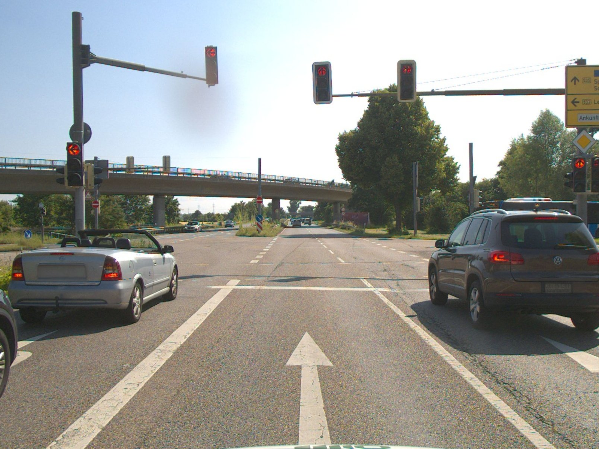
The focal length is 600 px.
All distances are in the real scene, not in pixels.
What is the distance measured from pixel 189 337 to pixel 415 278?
9.28 metres

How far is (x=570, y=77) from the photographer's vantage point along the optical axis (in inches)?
801

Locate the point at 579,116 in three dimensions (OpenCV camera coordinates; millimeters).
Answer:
(9520, -3500, 20357)

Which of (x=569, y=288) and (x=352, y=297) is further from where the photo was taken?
(x=352, y=297)

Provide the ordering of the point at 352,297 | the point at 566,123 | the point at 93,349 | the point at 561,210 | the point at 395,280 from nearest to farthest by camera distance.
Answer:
the point at 93,349 < the point at 561,210 < the point at 352,297 < the point at 395,280 < the point at 566,123

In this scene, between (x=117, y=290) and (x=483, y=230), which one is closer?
(x=117, y=290)

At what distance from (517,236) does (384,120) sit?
53280 millimetres

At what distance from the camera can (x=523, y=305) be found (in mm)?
7975

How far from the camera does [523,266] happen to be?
315 inches

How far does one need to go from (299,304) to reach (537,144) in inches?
1956

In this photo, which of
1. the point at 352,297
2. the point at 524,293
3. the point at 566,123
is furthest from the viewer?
the point at 566,123

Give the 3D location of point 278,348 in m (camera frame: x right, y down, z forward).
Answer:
(-0.24, 1.39, 7.12)

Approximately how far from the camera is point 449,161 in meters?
61.4

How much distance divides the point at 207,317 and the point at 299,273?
7638mm

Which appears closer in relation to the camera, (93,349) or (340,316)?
(93,349)

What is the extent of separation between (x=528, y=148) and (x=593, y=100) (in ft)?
120

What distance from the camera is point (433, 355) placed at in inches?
269

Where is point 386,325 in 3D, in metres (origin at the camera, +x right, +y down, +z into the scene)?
(1.26, 1.38, 8.69)

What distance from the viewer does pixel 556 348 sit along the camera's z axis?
7377 millimetres

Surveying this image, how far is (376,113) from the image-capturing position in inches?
2456

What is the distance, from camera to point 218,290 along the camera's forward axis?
1295 centimetres

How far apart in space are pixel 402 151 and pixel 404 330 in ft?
176

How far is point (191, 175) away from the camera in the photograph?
79714mm
